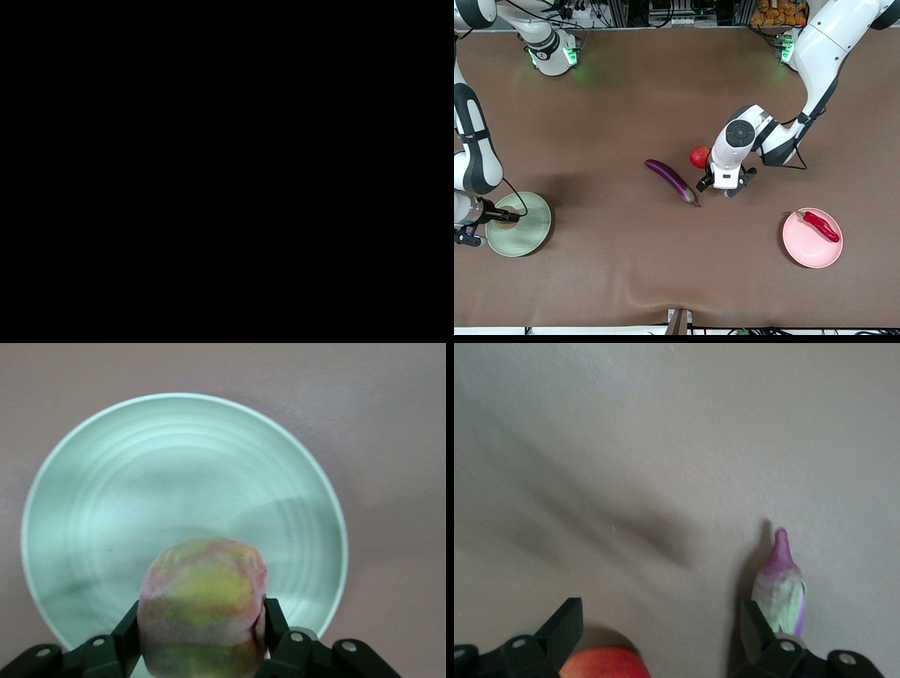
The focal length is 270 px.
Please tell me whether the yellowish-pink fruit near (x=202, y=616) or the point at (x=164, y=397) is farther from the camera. the point at (x=164, y=397)
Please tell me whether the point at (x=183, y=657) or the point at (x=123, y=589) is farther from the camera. the point at (x=123, y=589)
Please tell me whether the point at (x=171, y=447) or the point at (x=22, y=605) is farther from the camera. the point at (x=22, y=605)
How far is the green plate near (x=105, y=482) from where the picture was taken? 19.9 cm
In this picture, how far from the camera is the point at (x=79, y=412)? 19.4 cm
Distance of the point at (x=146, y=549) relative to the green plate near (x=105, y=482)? 5.9 cm
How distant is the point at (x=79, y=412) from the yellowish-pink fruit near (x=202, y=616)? 17.1 cm
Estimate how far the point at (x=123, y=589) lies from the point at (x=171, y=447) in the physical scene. 12.0 cm
